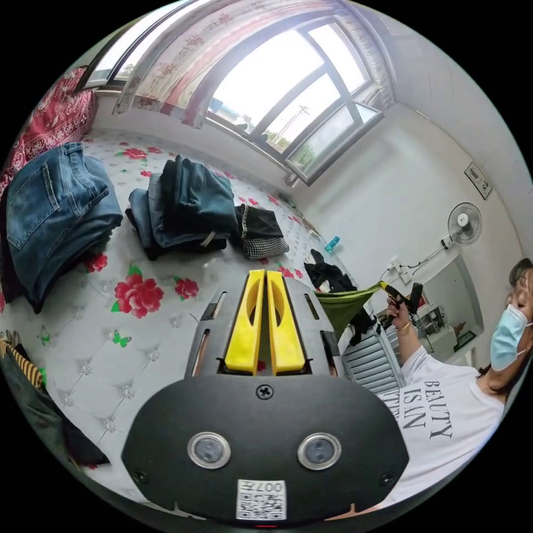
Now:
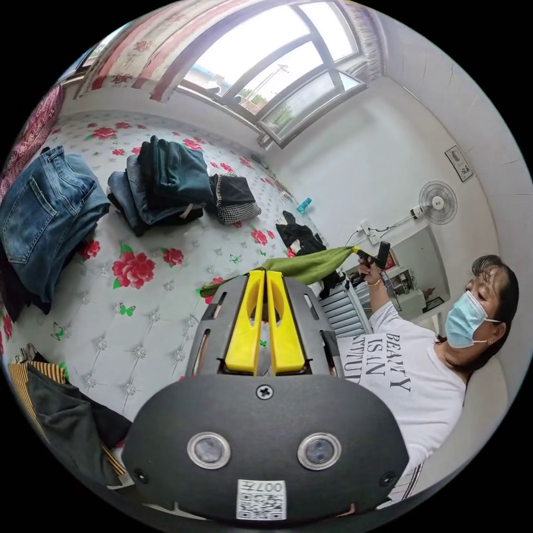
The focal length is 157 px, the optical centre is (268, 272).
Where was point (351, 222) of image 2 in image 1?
[382, 261]
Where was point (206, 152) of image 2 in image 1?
[234, 187]
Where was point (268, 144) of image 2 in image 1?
[295, 182]
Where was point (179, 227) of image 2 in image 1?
[198, 256]
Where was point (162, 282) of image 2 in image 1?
[168, 316]
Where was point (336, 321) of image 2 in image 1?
[365, 369]
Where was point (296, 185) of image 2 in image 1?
[324, 224]
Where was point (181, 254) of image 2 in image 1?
[196, 287]
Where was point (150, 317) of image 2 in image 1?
[147, 354]
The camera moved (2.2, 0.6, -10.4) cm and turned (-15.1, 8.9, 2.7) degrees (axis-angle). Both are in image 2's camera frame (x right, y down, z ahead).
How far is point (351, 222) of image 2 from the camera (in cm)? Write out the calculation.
Same point in image 1: (382, 261)
Lens distortion: too large to triangulate
Estimated depth ≈ 170.5 cm
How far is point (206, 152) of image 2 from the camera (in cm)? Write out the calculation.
Same point in image 1: (234, 187)
Lens distortion: too large to triangulate
Estimated depth ≈ 101.8 cm
